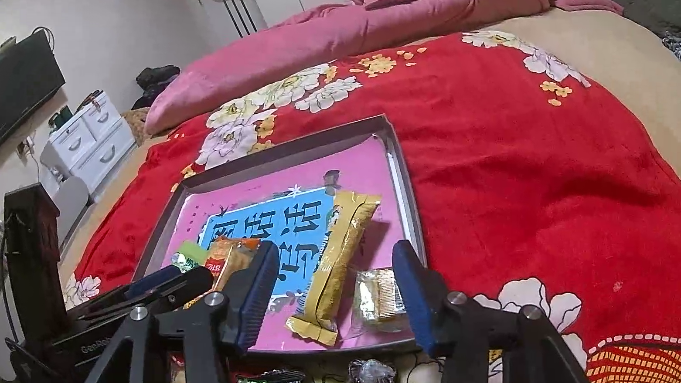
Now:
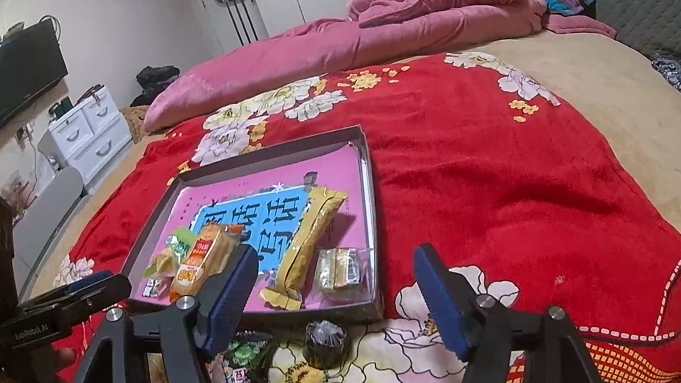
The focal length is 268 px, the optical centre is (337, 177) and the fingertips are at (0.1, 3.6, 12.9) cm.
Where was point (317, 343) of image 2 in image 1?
out of view
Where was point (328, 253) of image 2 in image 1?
[368, 276]
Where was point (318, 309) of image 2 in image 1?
[362, 347]
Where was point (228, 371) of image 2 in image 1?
out of view
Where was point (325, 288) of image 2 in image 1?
[368, 319]
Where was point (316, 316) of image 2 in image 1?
[359, 354]
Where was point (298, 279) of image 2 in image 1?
[332, 307]
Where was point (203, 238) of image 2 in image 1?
[214, 257]
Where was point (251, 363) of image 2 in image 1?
out of view
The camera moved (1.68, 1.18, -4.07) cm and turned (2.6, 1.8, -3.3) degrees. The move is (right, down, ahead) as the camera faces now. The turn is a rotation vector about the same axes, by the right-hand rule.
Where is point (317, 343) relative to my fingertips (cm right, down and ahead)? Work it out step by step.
Match in image 1: out of view, so can't triangulate
Estimated depth ≈ 14.8 cm
Right of the camera ≈ -1.3 cm
Down from the camera ≈ 10.6 cm
Offset = (right, down, depth) - fingertips = (-1.3, 10.6, 14.8) - (0.1, 3.6, 12.9) = (-1.4, 7.0, 1.9) cm
Is that point where the fingertips would close? no
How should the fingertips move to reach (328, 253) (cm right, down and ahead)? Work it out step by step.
Match in image 1: (368, 276)
Lens distortion: small
With the camera's turn undone = (368, 276) rotated by (-2.6, -1.8, 3.3) degrees = (354, 291)
Parallax in y = 291 - 253 = 38 px
Pixels from centre = 291 - 177 = 114 px
Depth = (focal length × move down - pixels from centre × move ahead) / parallax = (268 × 1.18 - 114 × (-4.07)) / 38 = (316.24 - (-463.98)) / 38 = 780.22 / 38 = 20.5 cm
Right of the camera ≈ -0.7 cm
Down from the camera ≈ 6.0 cm
Offset = (right, down, depth) - fingertips = (-0.7, 6.0, 20.5) - (0.1, 3.6, 12.9) = (-0.8, 2.4, 7.6) cm
Is that point where the fingertips would close? no
